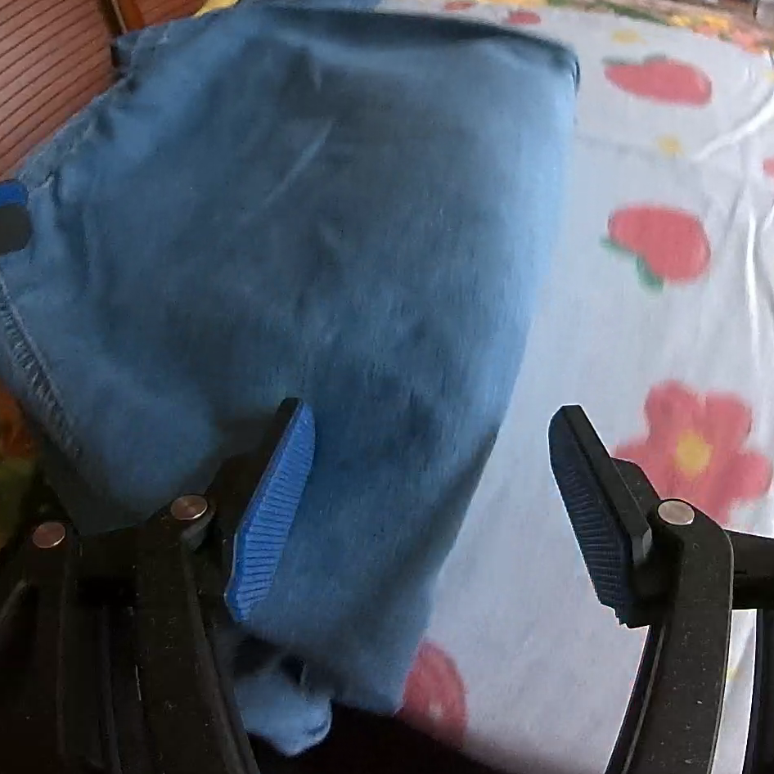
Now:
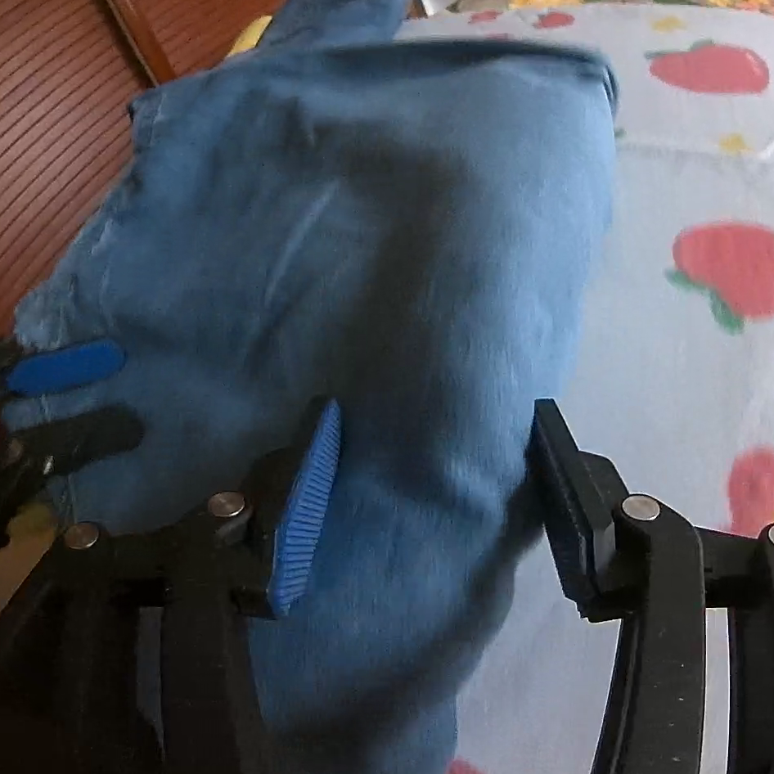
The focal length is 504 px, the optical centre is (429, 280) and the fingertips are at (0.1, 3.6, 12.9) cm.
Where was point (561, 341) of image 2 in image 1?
[523, 289]
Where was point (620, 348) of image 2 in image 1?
[556, 292]
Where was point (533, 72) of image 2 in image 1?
[514, 55]
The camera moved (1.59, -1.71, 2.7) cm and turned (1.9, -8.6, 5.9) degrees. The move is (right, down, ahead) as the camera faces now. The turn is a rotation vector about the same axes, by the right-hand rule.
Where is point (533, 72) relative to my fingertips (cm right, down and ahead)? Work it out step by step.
Match in image 1: (514, 55)
Lens distortion: too large to triangulate
Depth by eye ≈ 16.8 cm
Right of the camera ≈ 3.8 cm
Down from the camera ≈ -7.5 cm
Offset = (right, down, depth) - fingertips = (3.8, -7.5, 16.8) - (0.1, 3.6, 12.9) = (3.7, -11.1, 3.9) cm
If I closed now, would that point be between the fingertips? no
